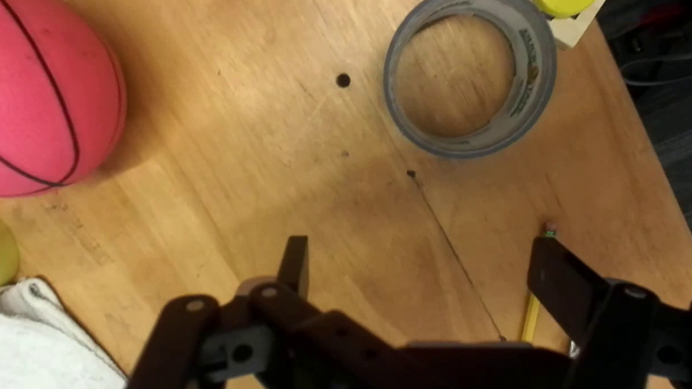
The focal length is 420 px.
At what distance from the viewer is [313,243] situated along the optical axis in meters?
0.301

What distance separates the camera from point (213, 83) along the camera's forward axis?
0.279 metres

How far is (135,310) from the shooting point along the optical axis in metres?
0.326

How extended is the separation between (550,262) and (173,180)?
0.249 meters

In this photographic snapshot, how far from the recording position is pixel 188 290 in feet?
1.046

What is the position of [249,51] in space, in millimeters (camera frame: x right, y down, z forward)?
(-63, -94, 272)

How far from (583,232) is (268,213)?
218 mm

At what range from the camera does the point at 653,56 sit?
40.9 cm

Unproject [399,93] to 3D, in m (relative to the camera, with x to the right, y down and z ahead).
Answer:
(0.035, -0.066, 0.271)

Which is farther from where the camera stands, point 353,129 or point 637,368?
point 353,129

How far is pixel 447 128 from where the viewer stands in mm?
275

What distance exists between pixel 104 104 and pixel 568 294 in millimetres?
238

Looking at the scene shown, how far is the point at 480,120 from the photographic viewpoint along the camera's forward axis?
0.272 m

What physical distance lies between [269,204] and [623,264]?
0.819ft

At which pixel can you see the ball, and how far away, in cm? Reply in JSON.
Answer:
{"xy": [41, 95], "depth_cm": 19.5}

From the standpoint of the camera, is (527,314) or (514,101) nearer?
(514,101)

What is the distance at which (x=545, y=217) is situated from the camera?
0.284 m
